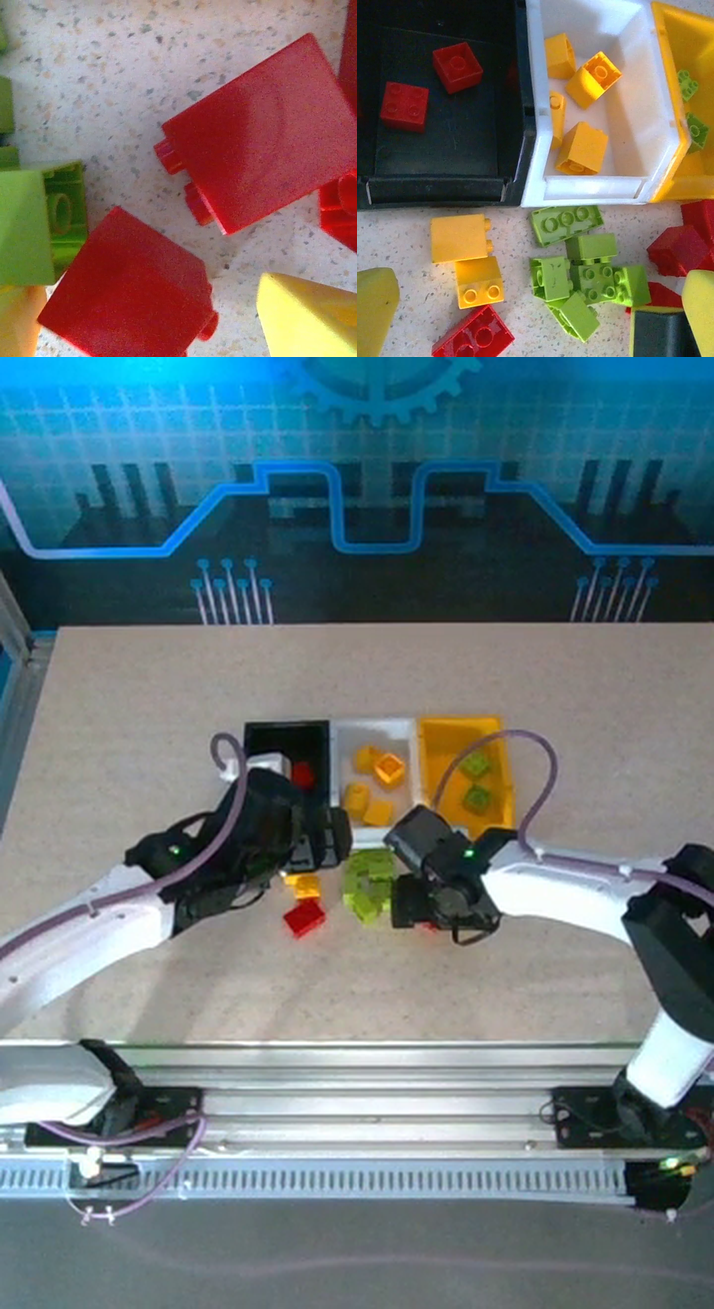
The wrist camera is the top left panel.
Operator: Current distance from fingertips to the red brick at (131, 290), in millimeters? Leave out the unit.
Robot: 19
